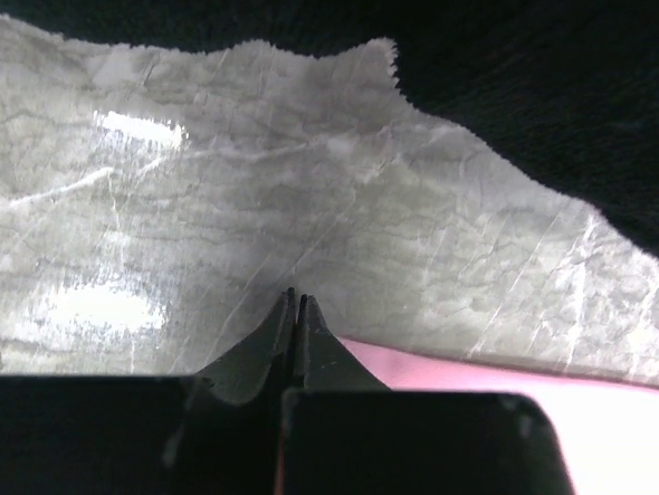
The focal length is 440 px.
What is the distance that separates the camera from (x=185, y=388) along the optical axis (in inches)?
1.37

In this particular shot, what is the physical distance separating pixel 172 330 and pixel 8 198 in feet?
0.208

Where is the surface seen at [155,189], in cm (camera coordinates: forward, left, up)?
(13.5, 5.4, 1.8)

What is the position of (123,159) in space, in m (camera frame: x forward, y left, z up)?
(0.131, 0.063, 0.027)

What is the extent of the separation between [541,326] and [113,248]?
0.535 feet

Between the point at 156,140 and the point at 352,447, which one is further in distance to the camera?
the point at 156,140

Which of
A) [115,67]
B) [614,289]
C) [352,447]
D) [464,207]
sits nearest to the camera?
[352,447]

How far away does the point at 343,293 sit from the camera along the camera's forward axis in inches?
6.15

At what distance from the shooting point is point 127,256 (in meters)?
0.138

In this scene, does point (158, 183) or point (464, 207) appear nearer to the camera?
point (158, 183)

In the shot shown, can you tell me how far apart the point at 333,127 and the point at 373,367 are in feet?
0.290

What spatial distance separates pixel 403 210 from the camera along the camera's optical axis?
154mm

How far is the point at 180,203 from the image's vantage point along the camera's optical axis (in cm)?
13.8

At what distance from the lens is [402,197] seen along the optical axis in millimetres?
153

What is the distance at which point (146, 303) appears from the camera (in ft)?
0.466

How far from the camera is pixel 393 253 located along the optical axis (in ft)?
0.515

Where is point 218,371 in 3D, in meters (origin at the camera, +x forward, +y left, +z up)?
(0.081, 0.021, -0.023)

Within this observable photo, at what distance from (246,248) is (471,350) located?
0.319 feet

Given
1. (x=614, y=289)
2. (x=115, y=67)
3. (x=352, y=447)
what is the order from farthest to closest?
(x=614, y=289)
(x=115, y=67)
(x=352, y=447)

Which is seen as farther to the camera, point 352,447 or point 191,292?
point 191,292

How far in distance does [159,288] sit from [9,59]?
78 mm

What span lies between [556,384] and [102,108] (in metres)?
0.201

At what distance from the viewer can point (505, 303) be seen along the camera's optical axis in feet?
0.564
